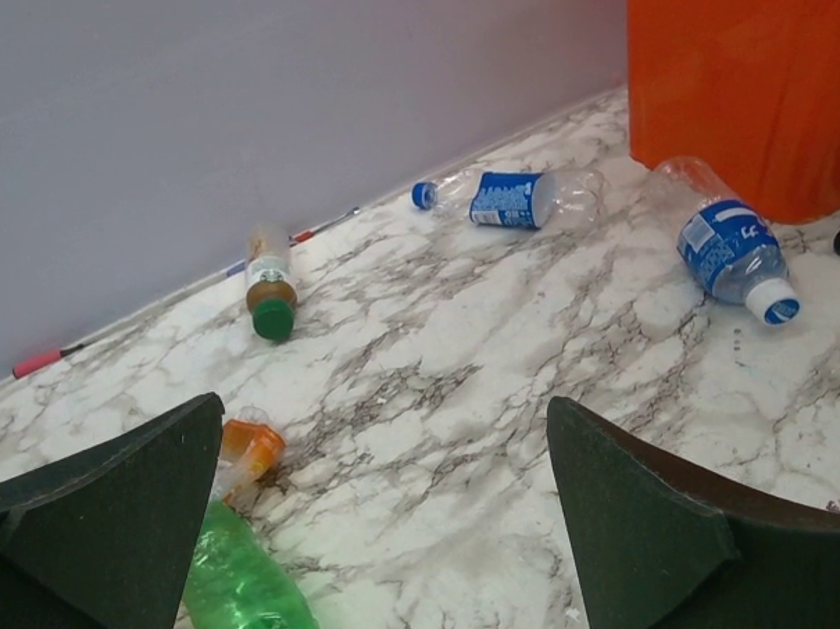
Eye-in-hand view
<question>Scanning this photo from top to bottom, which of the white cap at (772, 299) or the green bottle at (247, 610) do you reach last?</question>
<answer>the green bottle</answer>
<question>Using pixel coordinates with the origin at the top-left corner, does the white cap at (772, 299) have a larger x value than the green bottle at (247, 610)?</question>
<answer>yes</answer>
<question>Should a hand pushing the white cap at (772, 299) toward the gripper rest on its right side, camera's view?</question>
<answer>yes</answer>
